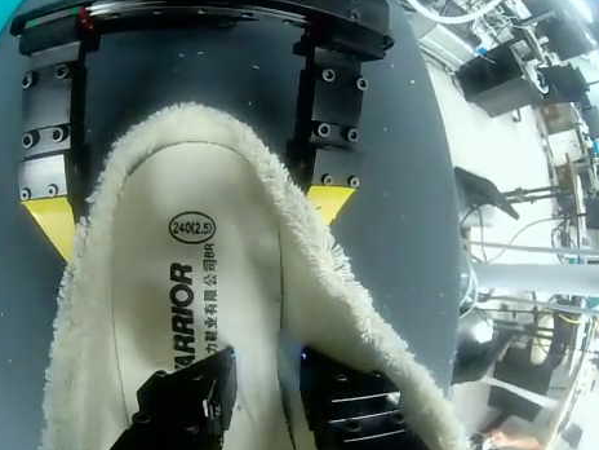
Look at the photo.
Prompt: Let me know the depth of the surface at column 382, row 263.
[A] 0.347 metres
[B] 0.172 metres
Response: B

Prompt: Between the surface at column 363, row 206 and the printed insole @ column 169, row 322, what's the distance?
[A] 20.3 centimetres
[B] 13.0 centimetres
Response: B

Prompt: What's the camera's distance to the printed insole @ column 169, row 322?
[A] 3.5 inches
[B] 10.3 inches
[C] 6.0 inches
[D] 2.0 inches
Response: A

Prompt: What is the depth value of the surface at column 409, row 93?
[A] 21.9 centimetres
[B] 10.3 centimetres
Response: A

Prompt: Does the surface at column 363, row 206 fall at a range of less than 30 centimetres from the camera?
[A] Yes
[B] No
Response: A

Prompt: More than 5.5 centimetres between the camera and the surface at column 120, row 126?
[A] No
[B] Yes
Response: B

